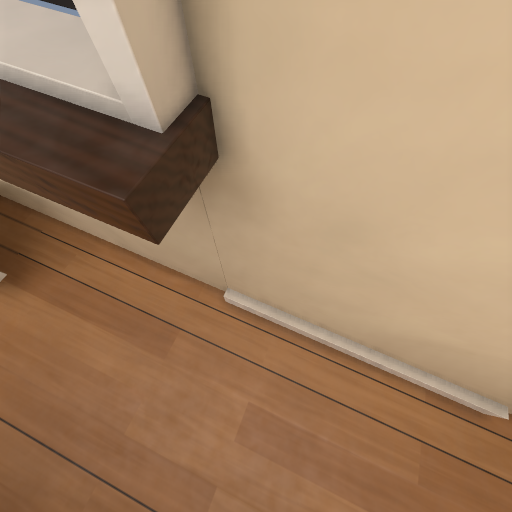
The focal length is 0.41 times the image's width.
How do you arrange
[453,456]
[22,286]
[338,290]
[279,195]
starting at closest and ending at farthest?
[279,195] < [338,290] < [453,456] < [22,286]

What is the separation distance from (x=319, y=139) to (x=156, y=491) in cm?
110.4

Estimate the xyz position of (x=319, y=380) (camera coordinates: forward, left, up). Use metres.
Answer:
(0.895, -0.252, -0.493)

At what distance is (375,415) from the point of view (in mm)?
852

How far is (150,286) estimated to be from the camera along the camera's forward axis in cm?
103.0

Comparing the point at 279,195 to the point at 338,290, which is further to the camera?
the point at 338,290

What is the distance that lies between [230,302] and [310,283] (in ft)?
1.672

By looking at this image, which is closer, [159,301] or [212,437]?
[212,437]

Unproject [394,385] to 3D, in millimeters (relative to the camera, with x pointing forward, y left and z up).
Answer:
(896, -549, -514)

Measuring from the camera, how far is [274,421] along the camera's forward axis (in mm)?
834

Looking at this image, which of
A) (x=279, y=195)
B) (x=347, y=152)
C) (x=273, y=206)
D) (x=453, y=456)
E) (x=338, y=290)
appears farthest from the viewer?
(x=453, y=456)

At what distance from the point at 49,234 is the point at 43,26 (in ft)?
3.892

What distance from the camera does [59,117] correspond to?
0.721 ft

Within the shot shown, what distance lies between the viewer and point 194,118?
0.749ft

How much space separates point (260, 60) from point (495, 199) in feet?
0.826

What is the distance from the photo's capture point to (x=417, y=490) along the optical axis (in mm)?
767

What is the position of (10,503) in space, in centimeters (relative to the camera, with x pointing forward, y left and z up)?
(72.1, 78.4, -79.0)

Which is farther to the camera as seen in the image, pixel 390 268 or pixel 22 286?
pixel 22 286

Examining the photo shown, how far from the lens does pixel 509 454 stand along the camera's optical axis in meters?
0.816

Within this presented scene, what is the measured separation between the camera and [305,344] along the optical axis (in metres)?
0.949

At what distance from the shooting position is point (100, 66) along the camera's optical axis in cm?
22.3

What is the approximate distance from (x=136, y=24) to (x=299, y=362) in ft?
3.284

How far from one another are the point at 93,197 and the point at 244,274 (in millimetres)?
528
